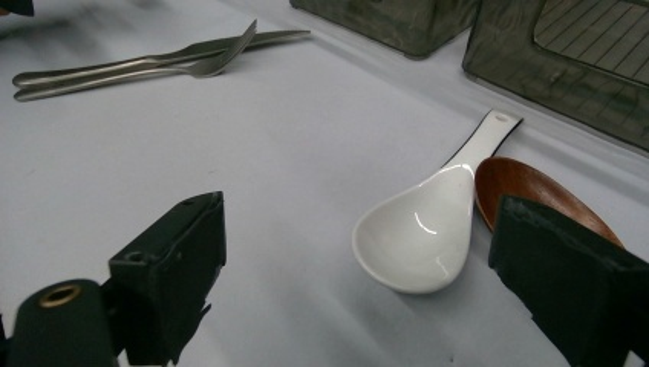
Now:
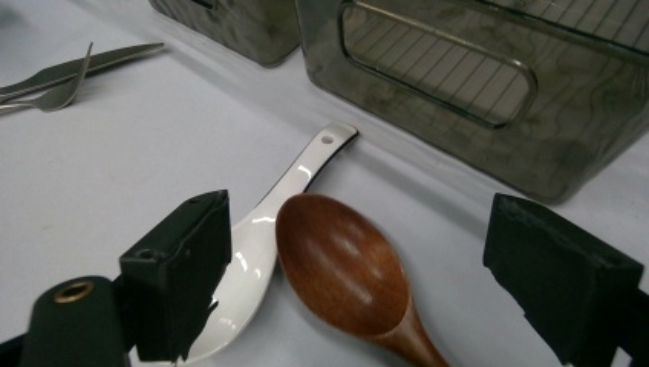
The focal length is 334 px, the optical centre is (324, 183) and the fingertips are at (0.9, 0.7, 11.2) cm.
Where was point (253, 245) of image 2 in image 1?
[447, 199]
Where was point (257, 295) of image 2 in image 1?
[465, 245]
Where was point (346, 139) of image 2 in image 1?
[518, 121]
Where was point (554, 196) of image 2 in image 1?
out of view
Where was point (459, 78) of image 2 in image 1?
out of view
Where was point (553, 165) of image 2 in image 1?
out of view
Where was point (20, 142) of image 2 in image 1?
[176, 101]
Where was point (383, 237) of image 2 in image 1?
[586, 206]
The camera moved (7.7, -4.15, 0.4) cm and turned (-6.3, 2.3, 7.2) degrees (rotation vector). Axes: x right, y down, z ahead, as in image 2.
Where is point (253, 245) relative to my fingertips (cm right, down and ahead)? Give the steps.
Match in image 1: (447, 199)
Lens distortion: small
Corrected for the turn = (447, 199) rotated by (6.3, -2.3, -7.2) degrees = (431, 148)
Parallax in x = 431 − 253 = 178 px
Pixels from centre = 431 − 324 = 107 px
Depth = (focal length × move right − pixels from centre × move ahead) ÷ parallax = (334 × 7.7 − 107 × 0.4) ÷ 178 = (2571.8 − 42.8) ÷ 178 = 2529 ÷ 178 = 14.2 cm
Right of the camera = (x − centre x) × depth ÷ focal length = (253 − 324) × 14.2 ÷ 334 = -3.0 cm
Down from the camera = (y − centre y) × depth ÷ focal length = (245 − 183) × 14.2 ÷ 334 = 2.6 cm
Offset = (right, down, depth) − fingertips = (-3.0, 2.6, 14.2) − (0.9, 0.7, 11.2) = (-3.9, 1.9, 3.0) cm
Would closing now pinch that exact spot? no
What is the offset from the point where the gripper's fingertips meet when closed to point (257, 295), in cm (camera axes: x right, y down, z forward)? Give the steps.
Match in image 1: (465, 245)
Lens distortion: small
Corrected for the turn = (465, 245) rotated by (6.3, -2.3, -7.2) degrees = (452, 190)
Parallax in x = 452 − 257 = 195 px
Pixels from centre = 452 − 324 = 128 px
Depth = (focal length × move right − pixels from centre × move ahead) ÷ parallax = (334 × 7.7 − 128 × 0.4) ÷ 195 = (2571.8 − 51.2) ÷ 195 = 2520.6 ÷ 195 = 12.9 cm
Right of the camera = (x − centre x) × depth ÷ focal length = (257 − 324) × 12.9 ÷ 334 = -2.6 cm
Down from the camera = (y − centre y) × depth ÷ focal length = (295 − 183) × 12.9 ÷ 334 = 4.3 cm
Offset = (right, down, depth) − fingertips = (-2.6, 4.3, 12.9) − (0.9, 0.7, 11.2) = (-3.5, 3.6, 1.7) cm
Would closing now pinch that exact spot? no
